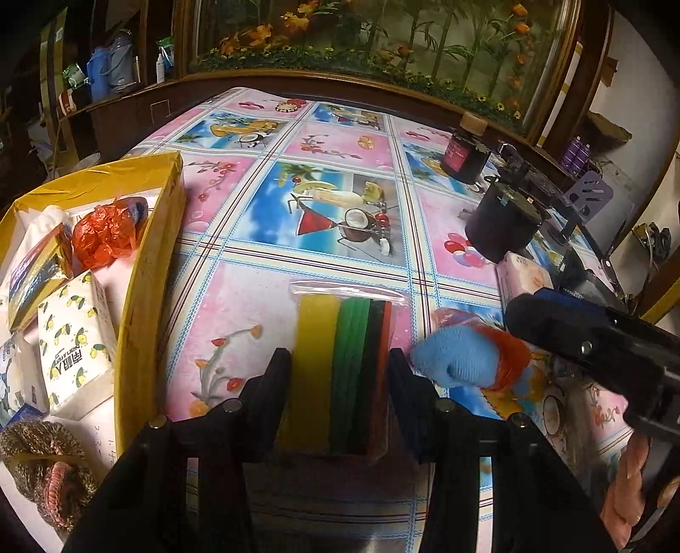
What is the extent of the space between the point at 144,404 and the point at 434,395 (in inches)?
4.71

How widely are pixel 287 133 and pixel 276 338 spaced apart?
29.1cm

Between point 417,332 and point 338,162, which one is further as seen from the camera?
point 338,162

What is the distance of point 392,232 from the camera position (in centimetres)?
20.5

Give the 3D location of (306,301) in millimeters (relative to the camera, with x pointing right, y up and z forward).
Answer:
(-17, -8, 135)

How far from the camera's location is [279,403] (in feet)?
0.296

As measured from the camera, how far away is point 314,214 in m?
0.204

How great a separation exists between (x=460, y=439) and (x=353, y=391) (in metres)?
0.055

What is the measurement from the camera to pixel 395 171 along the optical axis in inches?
10.86

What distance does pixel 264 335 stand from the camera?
0.450 ft

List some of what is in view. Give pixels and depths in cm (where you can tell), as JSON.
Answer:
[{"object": "red plastic wrap", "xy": [509, 358], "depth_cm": 11.4}, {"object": "patterned tablecloth", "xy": [298, 204], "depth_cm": 20.9}, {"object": "scourer", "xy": [38, 451]}]

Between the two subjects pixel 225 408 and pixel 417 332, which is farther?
pixel 417 332

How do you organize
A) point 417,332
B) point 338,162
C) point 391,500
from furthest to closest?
point 338,162
point 417,332
point 391,500

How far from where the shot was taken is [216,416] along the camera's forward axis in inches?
2.76

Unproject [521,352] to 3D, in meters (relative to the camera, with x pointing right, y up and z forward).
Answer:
(0.100, -0.036, 0.115)

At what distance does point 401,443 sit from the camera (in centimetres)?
11.2

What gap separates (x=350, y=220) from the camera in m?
0.207
